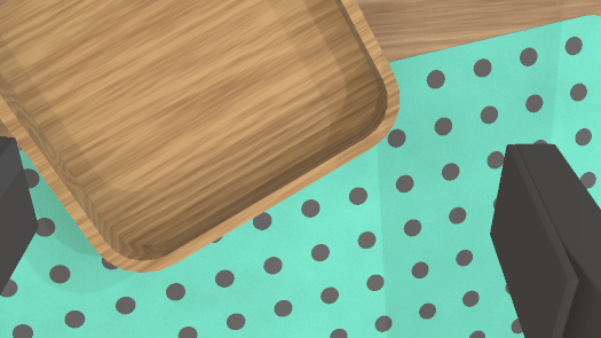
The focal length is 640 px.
depth of the tray at pixel [183, 64]
I need it in m. Number only.
0.235

Operator question: is the tray at pixel [183, 64] to the gripper's left in this view? Answer yes or no.
yes

In order to align with the surface at [567, 135], should the arm translate left or right?
right

How far should I advance the hand so its fingertips are level with the surface at [277, 193], in m? Number only.
0.091

How far are the fingers' ends from the surface at [262, 158], in m? Number only.
0.126

Measure how far the surface at [277, 193] sits above or below the gripper's centerline in the wrist view. I need it in m. Number only. Use signs: + is up.
-0.073

Along the approach axis only, how far from the fingertips to the surface at [567, 135], in m? Number only.
0.131

